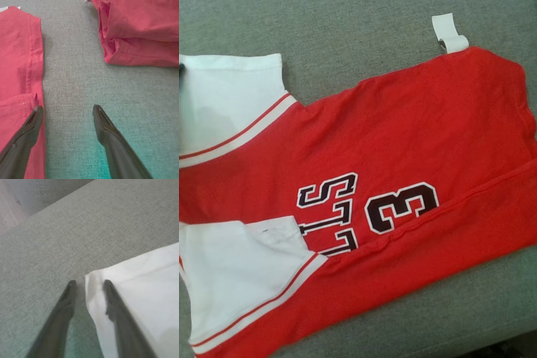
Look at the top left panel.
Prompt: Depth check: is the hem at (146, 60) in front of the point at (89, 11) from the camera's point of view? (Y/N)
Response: Y

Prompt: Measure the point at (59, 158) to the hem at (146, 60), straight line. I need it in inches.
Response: 5.1 in

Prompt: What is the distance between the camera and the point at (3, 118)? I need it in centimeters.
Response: 9.6 cm

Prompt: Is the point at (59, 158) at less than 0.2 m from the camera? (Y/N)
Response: Y

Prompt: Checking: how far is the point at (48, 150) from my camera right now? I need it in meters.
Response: 0.096 m

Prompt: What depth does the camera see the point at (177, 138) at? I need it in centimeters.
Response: 11.4 cm

